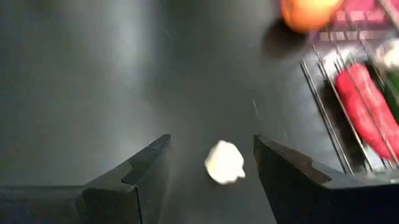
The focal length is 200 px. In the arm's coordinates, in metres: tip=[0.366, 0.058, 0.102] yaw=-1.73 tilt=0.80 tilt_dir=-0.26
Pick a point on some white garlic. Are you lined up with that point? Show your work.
White garlic: at (224, 163)
Going straight down, the gripper lands at: (198, 173)
Error right in the image: about 0.021 m
Error up in the image: about 0.005 m
Image right, in the arm's axes = (cos(yaw), sin(yaw)) = (cos(-1.73), sin(-1.73)) = (-0.159, -0.987)
Image up, in the arm's axes = (-sin(yaw), cos(yaw)) = (0.987, -0.159)
Move = error right * image right + error up * image up = 0.021 * (-0.159, -0.987) + 0.005 * (0.987, -0.159) = (0.002, -0.022) m
Goal = tip + move = (0.366, 0.058) + (0.002, -0.022) = (0.368, 0.036) m
Length of the move = sqrt(0.002^2 + (-0.022)^2) = 0.022 m
Lined up (within 0.02 m)? 0.022 >= 0.02, so no
